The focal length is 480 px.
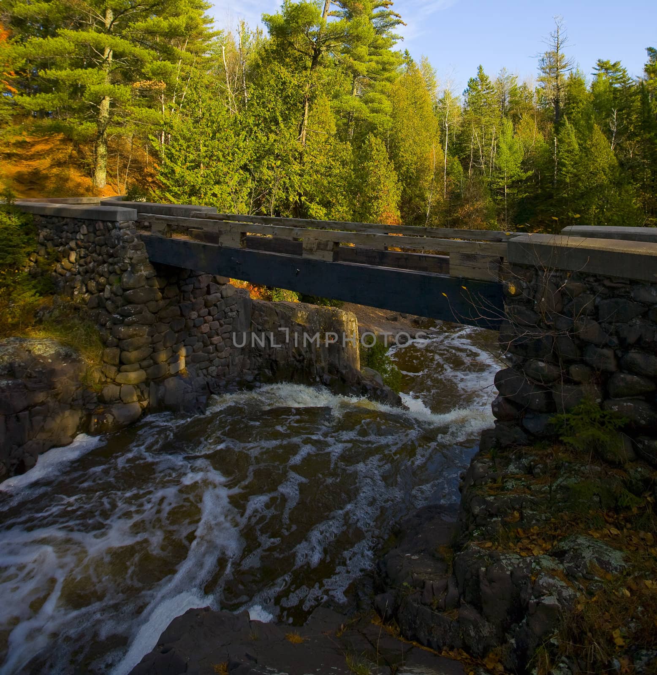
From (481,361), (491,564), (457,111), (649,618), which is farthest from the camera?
(457,111)

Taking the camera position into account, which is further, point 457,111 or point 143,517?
point 457,111

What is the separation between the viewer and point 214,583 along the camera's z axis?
5.15 meters

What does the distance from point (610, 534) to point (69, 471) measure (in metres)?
7.21

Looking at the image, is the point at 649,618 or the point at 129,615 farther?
the point at 129,615

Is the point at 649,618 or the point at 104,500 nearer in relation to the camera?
the point at 649,618

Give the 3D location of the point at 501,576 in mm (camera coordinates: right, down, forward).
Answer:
(1292, 1790, 3551)

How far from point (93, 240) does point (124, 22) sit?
16647 mm

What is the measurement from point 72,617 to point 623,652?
4.75 metres

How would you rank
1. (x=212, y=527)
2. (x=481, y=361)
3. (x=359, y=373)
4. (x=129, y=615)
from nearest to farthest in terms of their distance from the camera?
(x=129, y=615) → (x=212, y=527) → (x=359, y=373) → (x=481, y=361)

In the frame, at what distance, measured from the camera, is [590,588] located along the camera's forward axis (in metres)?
3.31

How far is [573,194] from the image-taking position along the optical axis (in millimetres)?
27016

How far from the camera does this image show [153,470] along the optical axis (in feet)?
24.2

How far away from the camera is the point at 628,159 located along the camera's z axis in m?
28.4

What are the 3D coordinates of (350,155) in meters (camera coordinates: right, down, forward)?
(1.06, -8.88, 23.22)

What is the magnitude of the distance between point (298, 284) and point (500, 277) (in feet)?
10.3

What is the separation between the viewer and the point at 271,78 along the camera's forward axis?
68.4ft

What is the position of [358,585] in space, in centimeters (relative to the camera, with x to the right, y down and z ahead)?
(31, 257, 492)

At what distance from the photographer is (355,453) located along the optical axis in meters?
7.85

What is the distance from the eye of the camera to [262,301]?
12.6 metres

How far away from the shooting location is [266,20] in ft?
68.1

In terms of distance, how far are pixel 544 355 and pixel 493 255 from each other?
46.9 inches

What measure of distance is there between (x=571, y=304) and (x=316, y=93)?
64.9 feet
